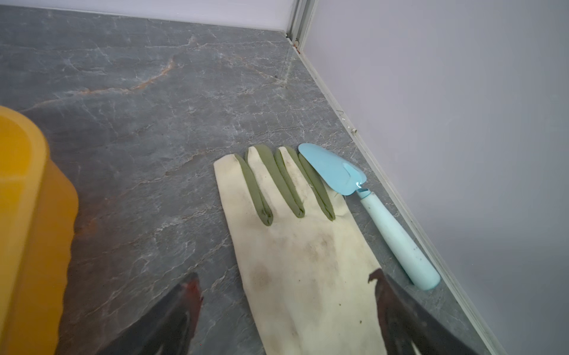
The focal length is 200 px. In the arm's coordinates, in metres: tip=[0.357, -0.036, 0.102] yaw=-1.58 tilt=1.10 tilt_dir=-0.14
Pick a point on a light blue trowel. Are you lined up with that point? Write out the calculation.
Light blue trowel: at (384, 221)
Where the gripper would land if lowered straight down: (262, 301)
Gap right in the image ≈ 0.127 m
Gap up in the image ≈ 0.073 m
Image right, in the arm's axes = (cos(yaw), sin(yaw)) = (cos(-1.58), sin(-1.58)) = (-0.009, -1.000)
Image up, in the arm's axes = (-sin(yaw), cos(yaw)) = (1.000, -0.009)
Move = gap right × image right + gap up × image up = 0.127 × (-0.009, -1.000) + 0.073 × (1.000, -0.009) = (0.072, -0.128) m
New position = tip + move = (0.357, -0.036) + (0.072, -0.128) = (0.429, -0.164) m
Length of the move = √(0.072² + (-0.128)²) = 0.147 m
Lined up (within 0.02 m)? 0.147 ≥ 0.02, so no
